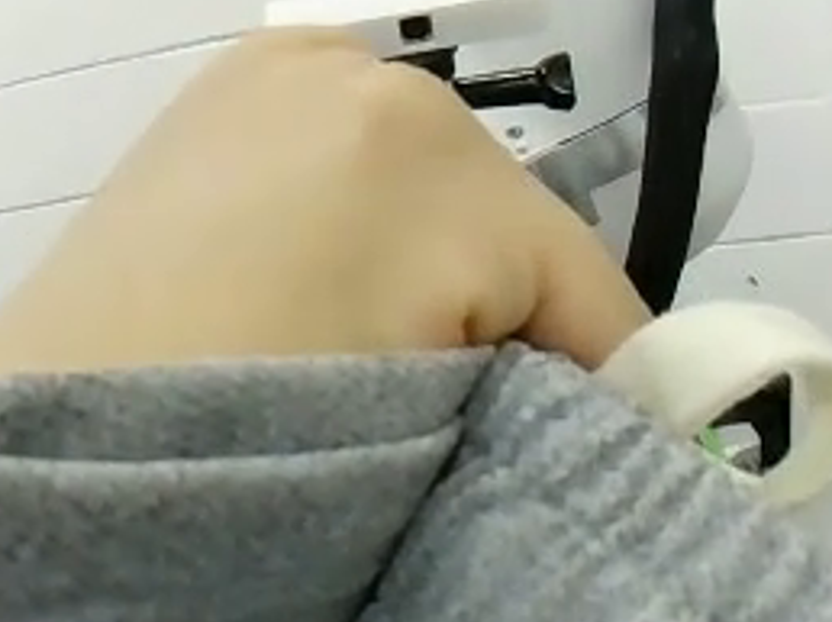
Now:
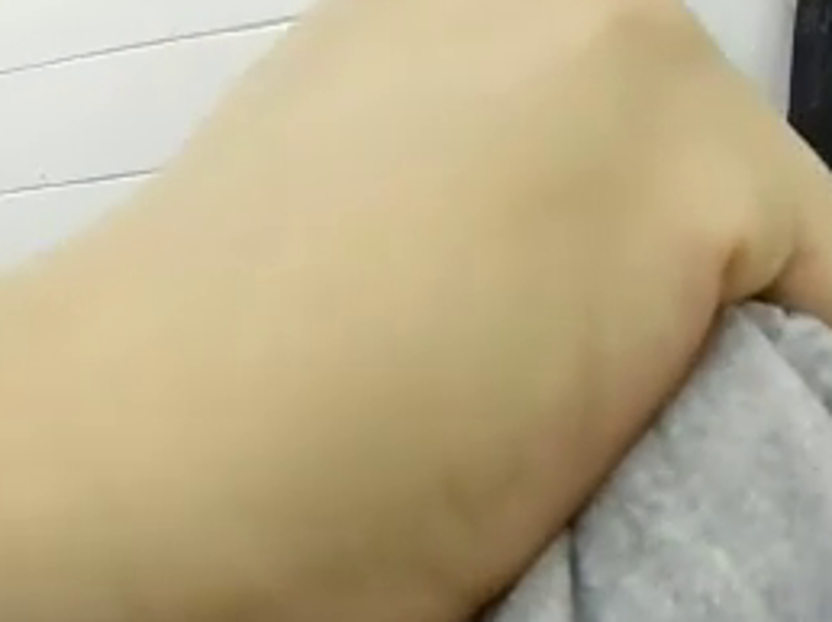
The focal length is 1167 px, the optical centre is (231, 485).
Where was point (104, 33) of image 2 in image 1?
[31, 60]
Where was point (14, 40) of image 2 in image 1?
out of view
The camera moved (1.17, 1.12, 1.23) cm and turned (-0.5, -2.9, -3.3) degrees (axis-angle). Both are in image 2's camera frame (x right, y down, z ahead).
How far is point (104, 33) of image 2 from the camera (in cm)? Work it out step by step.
In image 1: (31, 60)
Lens distortion: too large to triangulate
Estimated depth ~ 166.8 cm
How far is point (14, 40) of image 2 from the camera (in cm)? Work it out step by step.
In image 1: out of view, so can't triangulate
Estimated depth ~ 170.1 cm
